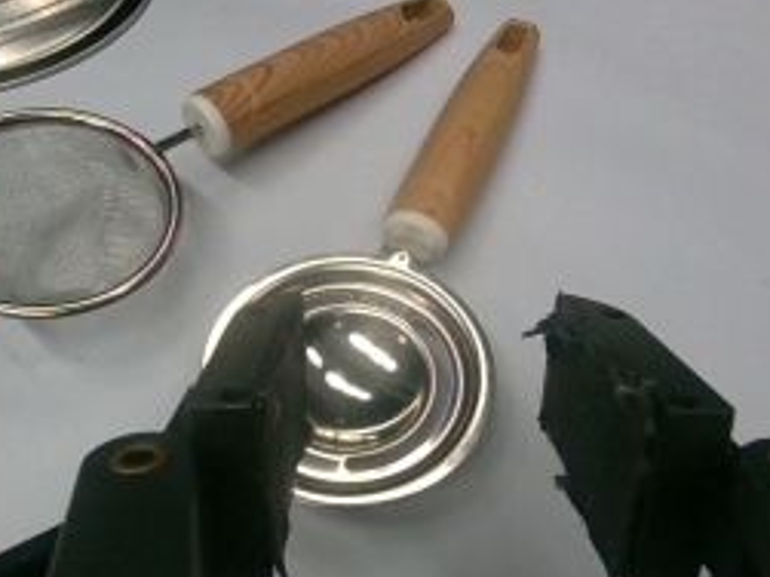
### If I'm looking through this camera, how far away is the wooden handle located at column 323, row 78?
I'd estimate 22.2 cm.

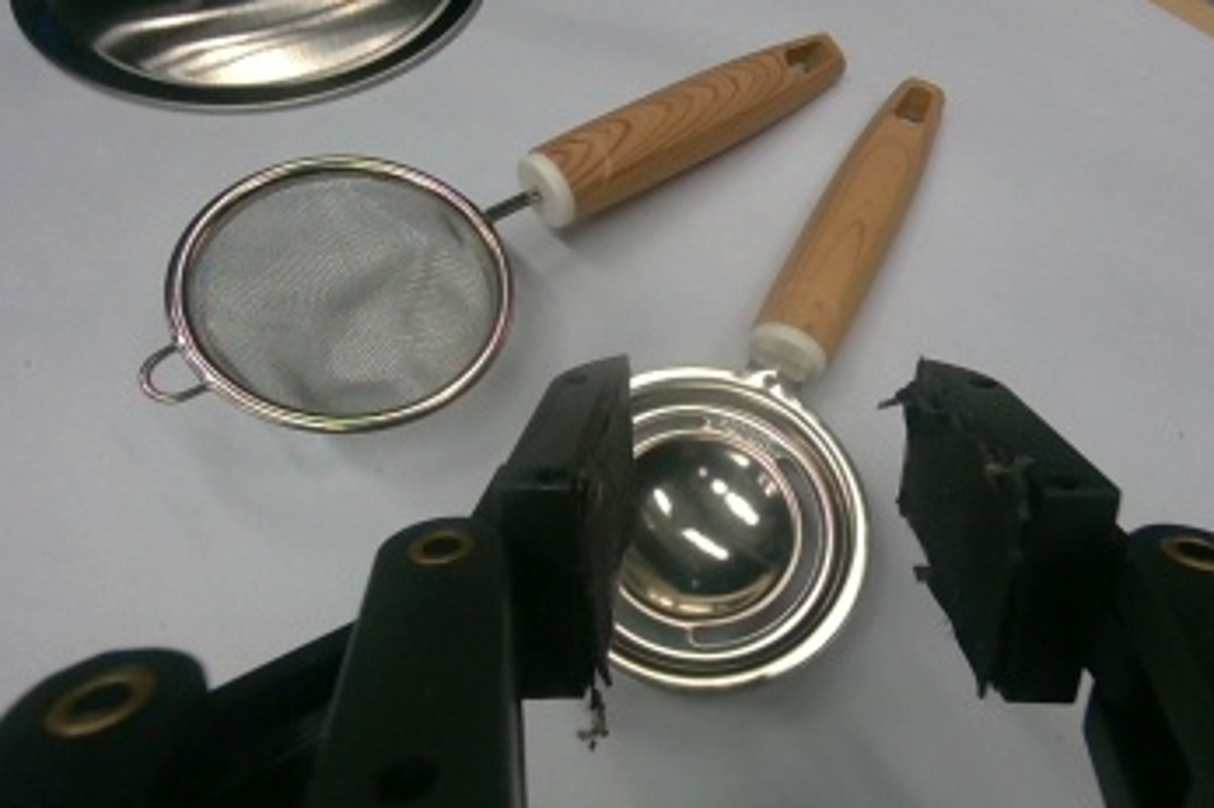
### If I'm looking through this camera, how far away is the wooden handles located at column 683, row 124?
I'd estimate 20.8 cm.

